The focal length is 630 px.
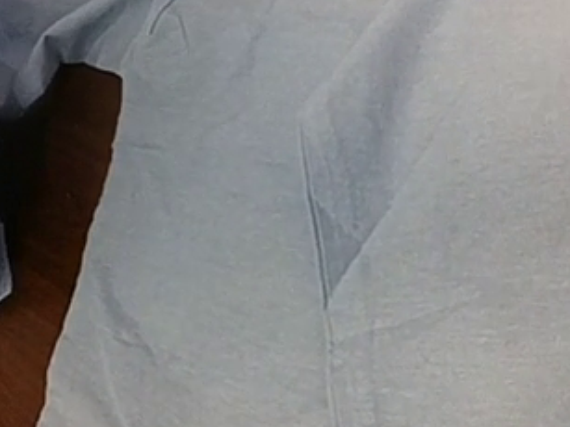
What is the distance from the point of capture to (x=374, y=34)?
278 millimetres

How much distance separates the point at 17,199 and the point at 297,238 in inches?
9.62

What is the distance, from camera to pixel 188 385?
11.30 inches

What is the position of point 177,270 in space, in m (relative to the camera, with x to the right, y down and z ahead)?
(-0.054, 0.028, 0.312)

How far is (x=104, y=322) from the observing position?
0.331 meters

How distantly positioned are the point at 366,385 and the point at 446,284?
0.050 meters

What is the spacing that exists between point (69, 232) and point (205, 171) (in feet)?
0.371

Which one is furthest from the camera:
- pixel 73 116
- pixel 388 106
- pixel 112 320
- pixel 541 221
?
pixel 73 116

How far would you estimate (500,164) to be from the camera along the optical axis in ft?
0.762

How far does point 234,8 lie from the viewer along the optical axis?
344 mm

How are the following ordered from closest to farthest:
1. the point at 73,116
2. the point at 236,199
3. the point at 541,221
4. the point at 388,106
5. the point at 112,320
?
the point at 541,221, the point at 388,106, the point at 236,199, the point at 112,320, the point at 73,116

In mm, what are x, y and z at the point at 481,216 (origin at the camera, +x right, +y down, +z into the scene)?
(75, 1, 232)

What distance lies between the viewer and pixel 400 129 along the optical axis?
10.26 inches

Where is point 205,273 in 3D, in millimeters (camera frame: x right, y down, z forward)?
(-38, 29, 301)

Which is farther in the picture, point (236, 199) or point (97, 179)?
point (97, 179)

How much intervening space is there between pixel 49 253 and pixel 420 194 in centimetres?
24.6

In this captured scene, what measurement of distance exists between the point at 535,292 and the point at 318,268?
9.2 centimetres

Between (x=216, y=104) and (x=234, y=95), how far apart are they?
0.012 metres

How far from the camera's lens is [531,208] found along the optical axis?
0.726 ft

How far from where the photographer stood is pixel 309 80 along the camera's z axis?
11.82 inches

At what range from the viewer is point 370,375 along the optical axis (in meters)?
0.238

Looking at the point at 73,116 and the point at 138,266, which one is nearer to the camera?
the point at 138,266
